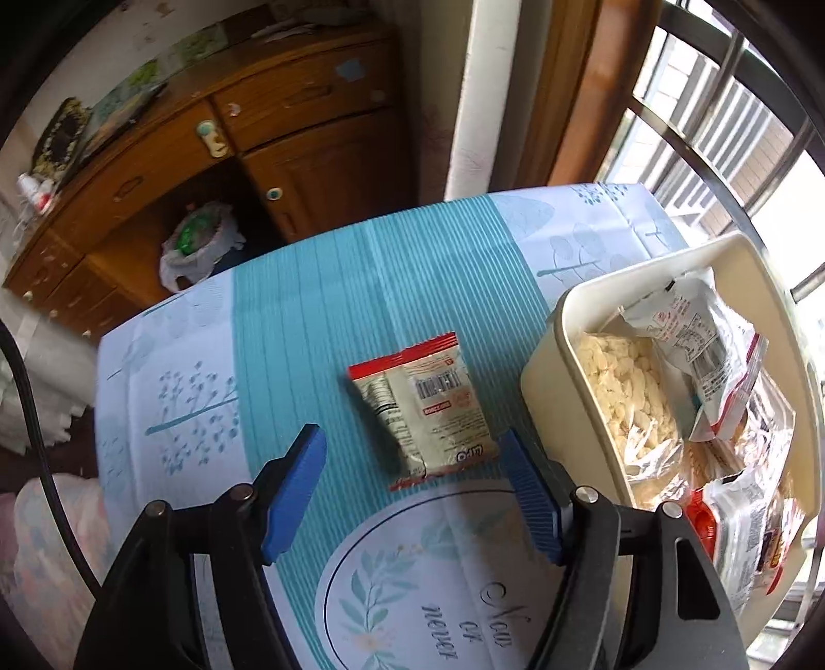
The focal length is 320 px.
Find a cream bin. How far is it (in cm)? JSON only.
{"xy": [551, 392], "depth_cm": 14.2}
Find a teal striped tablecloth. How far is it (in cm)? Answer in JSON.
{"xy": [310, 309], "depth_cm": 22.2}
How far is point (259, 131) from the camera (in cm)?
44.9
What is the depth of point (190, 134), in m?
0.377
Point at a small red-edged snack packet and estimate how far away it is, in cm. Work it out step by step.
Location: (421, 407)
Endpoints: (399, 352), (444, 473)
Span in the image = sqrt((444 - 399)^2 + (473 - 352)^2) = 129 px
Physical span ≈ 7.8 cm
Distance = focal length * physical span / span in the image = 320 * 7.8 / 129 = 19.3 cm
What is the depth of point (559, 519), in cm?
6.5
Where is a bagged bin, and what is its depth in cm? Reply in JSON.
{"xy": [198, 241], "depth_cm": 82.7}
